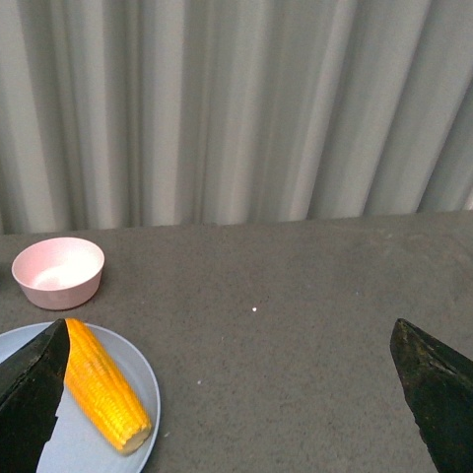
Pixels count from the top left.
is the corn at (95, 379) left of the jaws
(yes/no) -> Yes.
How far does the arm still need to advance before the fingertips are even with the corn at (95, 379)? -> That'd be 17.4 cm.
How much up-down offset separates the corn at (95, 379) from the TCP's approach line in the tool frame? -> Around 22.4 cm down, I think.
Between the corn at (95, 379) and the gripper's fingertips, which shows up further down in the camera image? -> In the camera image, the corn at (95, 379) appears further down.
